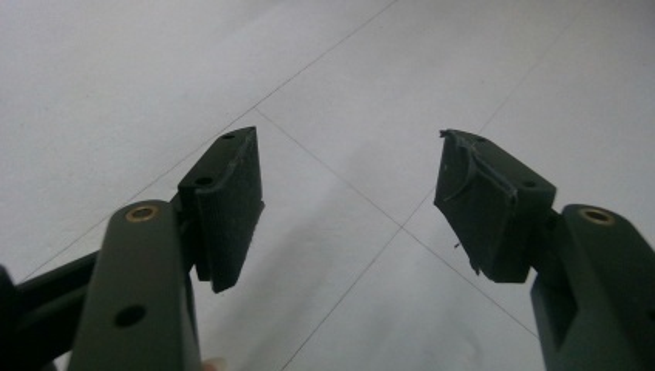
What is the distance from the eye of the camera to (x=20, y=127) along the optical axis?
0.15 metres

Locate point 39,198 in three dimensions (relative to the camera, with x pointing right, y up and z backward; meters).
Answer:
(-0.121, -0.005, -0.140)

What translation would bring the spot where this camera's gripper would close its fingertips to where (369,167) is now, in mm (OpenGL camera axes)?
(15, 4, -48)

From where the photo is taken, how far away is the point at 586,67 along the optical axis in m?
0.19

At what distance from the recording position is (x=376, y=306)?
12.7cm

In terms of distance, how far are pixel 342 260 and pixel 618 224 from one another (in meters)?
0.09

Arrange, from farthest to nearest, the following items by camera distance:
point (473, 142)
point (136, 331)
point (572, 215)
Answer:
point (473, 142), point (572, 215), point (136, 331)

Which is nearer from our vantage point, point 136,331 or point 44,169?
point 136,331

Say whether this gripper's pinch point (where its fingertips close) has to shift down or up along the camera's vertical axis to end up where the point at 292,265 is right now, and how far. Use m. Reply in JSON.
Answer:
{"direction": "down", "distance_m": 0.036}

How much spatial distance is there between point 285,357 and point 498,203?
88mm

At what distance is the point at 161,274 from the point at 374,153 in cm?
11.6

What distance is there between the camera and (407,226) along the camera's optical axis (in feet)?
0.47

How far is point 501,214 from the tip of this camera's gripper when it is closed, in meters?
0.05

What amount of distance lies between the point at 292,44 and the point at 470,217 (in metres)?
0.14

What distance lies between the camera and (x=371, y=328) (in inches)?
4.87

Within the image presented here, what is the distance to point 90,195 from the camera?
0.14m

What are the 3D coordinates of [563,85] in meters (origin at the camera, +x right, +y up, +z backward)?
(0.132, 0.056, -0.186)

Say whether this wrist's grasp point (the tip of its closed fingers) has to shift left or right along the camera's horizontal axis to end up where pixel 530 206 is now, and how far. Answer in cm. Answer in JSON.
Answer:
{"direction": "right", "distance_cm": 4.1}

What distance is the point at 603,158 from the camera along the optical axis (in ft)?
0.54

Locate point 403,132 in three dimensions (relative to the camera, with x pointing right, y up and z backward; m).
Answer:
(0.038, 0.026, -0.166)

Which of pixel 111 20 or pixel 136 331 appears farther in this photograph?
pixel 111 20

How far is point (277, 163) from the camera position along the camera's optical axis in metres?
0.15

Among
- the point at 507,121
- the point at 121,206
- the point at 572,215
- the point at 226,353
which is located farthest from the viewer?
the point at 507,121

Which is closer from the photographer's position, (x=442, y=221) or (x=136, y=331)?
(x=136, y=331)

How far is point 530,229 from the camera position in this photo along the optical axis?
3.05 inches

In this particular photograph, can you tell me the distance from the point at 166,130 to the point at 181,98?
2.0 centimetres
